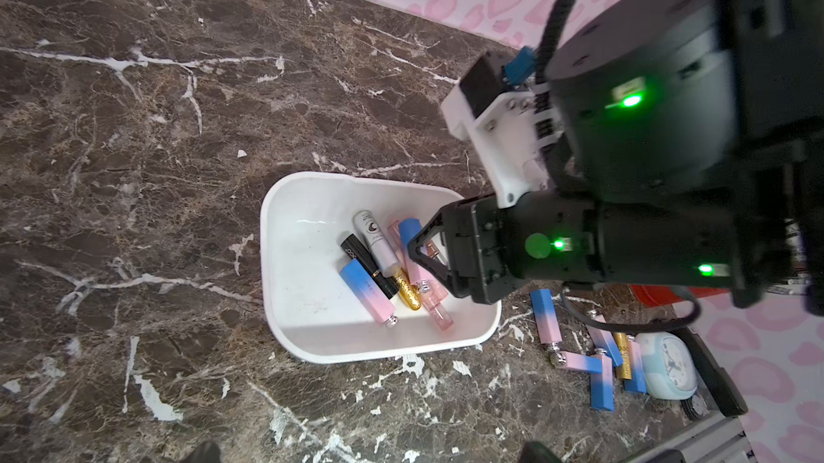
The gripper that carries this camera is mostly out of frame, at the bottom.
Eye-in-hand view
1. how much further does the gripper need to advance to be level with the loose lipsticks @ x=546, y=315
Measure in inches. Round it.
12
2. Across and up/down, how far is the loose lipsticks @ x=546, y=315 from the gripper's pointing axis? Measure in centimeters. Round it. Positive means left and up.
-24, -15
